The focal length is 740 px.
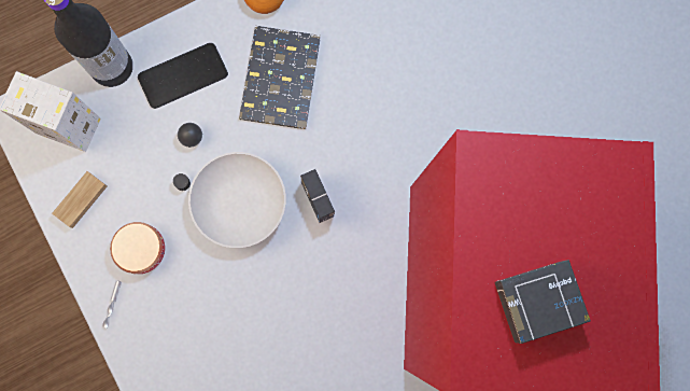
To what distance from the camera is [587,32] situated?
1.35 m

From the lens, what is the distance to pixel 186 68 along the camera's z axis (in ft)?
4.26

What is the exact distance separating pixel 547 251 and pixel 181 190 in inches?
25.67

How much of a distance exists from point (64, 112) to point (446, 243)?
62.0 centimetres

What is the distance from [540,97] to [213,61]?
0.59m

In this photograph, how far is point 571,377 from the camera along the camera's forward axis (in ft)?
2.78

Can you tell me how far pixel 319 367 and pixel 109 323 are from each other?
355mm

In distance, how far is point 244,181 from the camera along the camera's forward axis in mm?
1276

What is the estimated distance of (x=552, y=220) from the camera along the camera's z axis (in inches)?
34.38

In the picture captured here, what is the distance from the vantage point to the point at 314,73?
51.75 inches

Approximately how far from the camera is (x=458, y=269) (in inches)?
33.80

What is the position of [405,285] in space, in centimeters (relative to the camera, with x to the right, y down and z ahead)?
(10.2, 15.3, 126.6)

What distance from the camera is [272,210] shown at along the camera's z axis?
4.132 feet

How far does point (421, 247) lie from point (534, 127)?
1.178 feet

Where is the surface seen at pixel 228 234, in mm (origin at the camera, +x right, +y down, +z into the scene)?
(-196, 65, 1252)

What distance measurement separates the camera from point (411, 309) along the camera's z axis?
118.6 cm

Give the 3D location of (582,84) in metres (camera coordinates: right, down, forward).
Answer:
(0.429, -0.200, 1.336)

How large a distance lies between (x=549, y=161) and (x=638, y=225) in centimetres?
12.8
